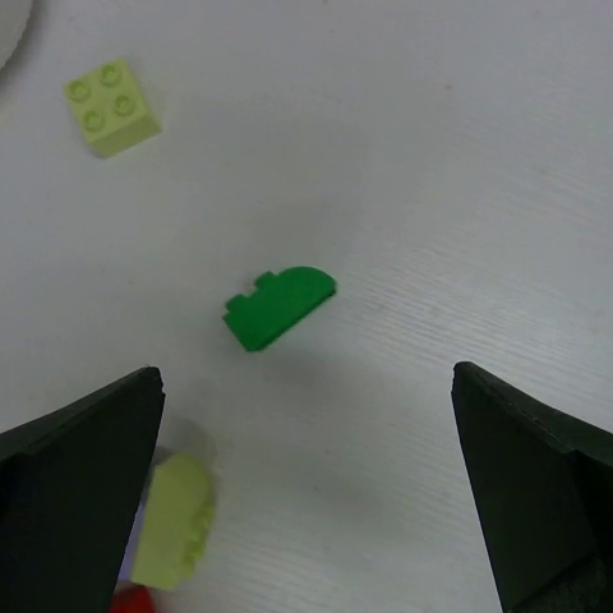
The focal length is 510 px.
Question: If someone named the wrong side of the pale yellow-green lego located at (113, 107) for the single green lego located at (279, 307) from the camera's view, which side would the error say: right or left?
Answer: Left

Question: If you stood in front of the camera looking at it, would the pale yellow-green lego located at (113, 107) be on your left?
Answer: No

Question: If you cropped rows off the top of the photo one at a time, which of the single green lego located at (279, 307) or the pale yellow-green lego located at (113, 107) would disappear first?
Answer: The pale yellow-green lego

